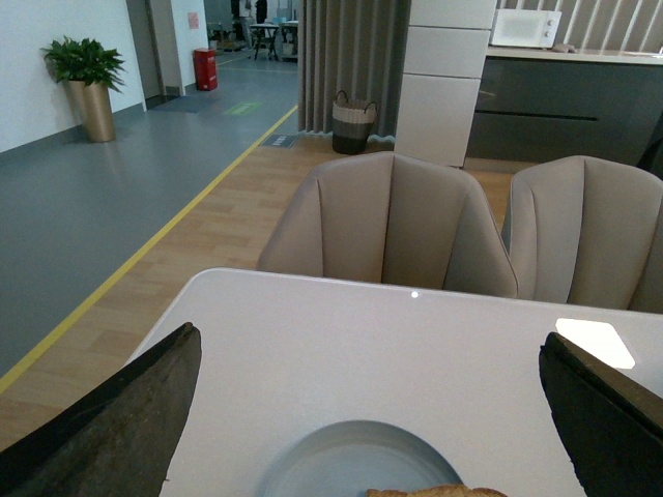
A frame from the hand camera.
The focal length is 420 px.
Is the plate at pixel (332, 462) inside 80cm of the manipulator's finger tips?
Yes
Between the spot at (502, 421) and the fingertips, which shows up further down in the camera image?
The spot at (502, 421)
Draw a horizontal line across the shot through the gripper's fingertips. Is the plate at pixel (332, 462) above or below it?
Below
